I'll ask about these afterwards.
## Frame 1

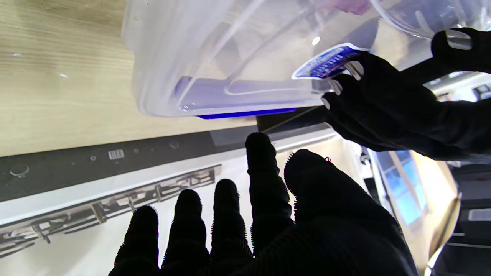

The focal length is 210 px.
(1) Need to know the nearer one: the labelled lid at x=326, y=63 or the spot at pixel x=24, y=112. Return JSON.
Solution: {"answer": "labelled lid at x=326, y=63"}
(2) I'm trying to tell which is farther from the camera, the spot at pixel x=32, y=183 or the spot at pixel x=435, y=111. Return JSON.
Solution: {"answer": "spot at pixel x=32, y=183"}
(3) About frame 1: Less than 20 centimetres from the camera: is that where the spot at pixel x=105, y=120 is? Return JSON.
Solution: {"answer": false}
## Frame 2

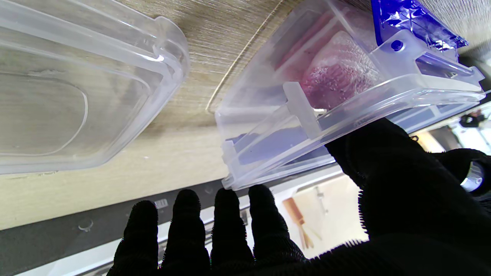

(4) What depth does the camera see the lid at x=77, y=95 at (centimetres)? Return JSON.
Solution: {"answer_cm": 11.2}
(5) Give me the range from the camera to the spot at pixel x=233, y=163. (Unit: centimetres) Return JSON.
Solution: {"answer_cm": 12.0}
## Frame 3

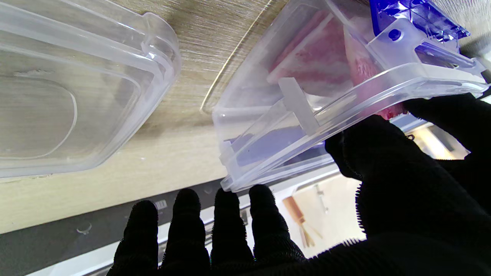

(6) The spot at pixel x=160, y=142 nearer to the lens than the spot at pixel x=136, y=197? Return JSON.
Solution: {"answer": true}
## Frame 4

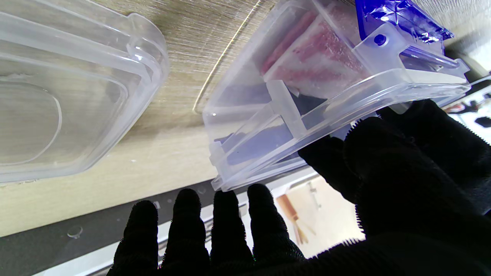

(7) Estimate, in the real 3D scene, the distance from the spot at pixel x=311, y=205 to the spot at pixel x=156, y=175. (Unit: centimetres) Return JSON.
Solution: {"answer_cm": 59.6}
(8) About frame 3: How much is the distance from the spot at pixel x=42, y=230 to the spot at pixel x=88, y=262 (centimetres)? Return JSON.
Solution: {"answer_cm": 9.1}
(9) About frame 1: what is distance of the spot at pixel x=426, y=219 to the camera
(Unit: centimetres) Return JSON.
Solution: {"answer_cm": 156.2}
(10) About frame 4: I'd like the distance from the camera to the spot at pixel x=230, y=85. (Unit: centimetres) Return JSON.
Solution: {"answer_cm": 13.5}
